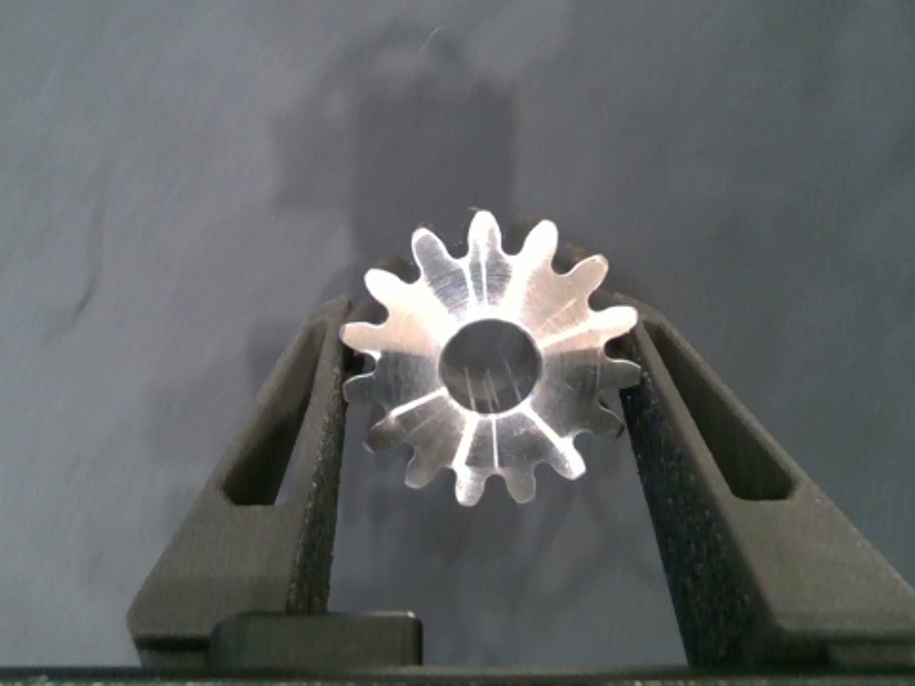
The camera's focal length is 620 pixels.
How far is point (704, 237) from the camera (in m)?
0.167
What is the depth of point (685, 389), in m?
0.097
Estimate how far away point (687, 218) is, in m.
0.165
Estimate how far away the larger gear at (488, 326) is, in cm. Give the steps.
True span ≈ 4.4 cm
Edge pixels: (481, 210), (499, 476)
Span in pixels = √((499 - 481)² + (476 - 210)²) = 267 px
Distance from the camera = focal length × true span / span in pixels = 620 × 4.4 / 267 = 10.2 cm
